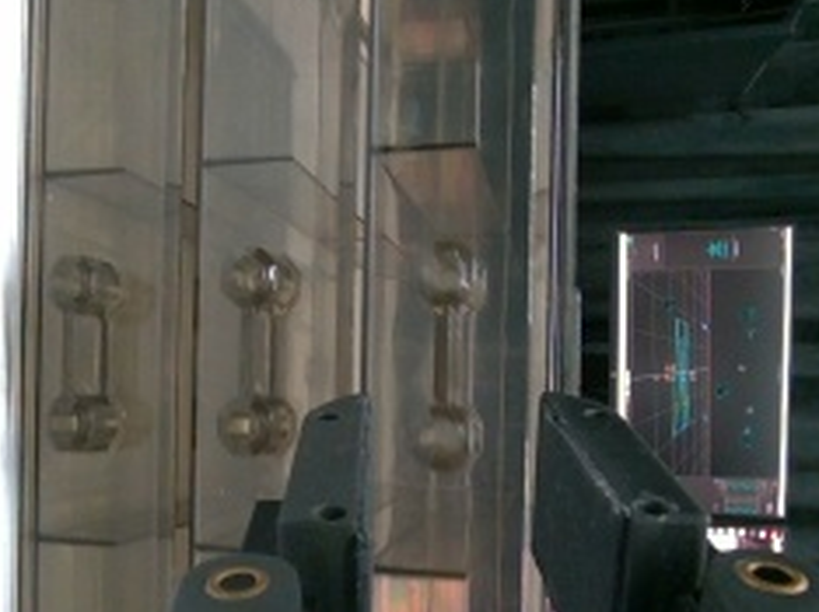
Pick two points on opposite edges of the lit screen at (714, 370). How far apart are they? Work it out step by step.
Real span ≈ 31.8 cm
Endpoints: (614, 370), (789, 370)
Apparent span = 789 - 614 = 175 px
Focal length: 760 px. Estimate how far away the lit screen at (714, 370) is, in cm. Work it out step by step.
Distance from the camera = focal length * real span / apparent span = 760 * 31.8 / 175 = 138.1 cm
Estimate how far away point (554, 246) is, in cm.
12.6
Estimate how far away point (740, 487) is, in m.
1.45
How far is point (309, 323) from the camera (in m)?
0.13
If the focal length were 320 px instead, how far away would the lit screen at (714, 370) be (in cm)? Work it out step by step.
Distance from the camera = focal length * real span / apparent span = 320 * 31.8 / 175 = 58.1 cm
